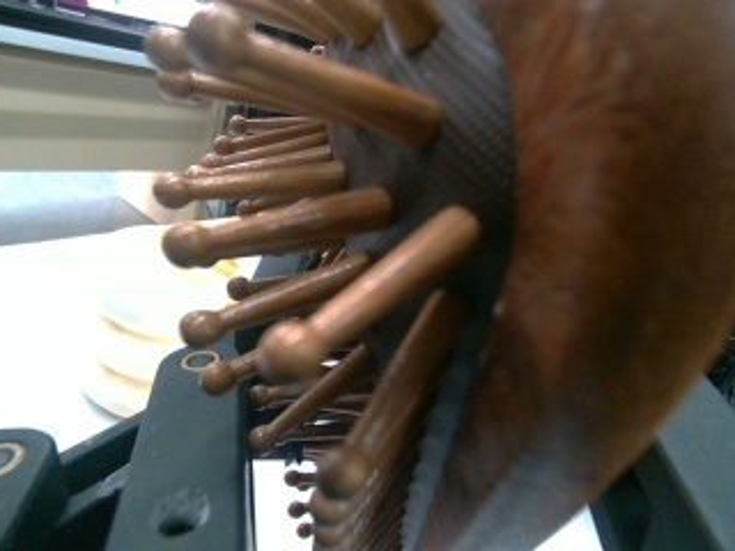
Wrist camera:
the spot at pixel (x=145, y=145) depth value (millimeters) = 1667
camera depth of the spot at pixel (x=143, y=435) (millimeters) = 66
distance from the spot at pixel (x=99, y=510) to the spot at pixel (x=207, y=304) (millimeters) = 221
